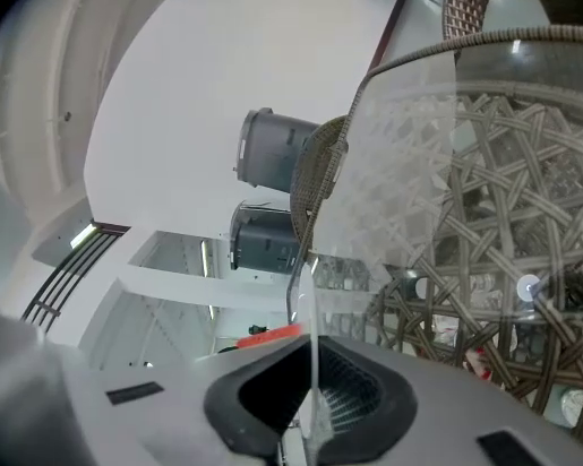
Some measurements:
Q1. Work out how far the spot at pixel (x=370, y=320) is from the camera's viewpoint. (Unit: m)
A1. 0.16

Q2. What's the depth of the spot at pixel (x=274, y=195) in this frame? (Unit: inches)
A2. 77

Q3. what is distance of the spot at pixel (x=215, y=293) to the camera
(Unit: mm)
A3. 1570

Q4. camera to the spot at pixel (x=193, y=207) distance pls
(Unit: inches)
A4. 77

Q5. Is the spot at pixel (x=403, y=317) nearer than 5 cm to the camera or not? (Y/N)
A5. N.

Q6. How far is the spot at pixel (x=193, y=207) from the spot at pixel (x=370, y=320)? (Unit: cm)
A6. 224

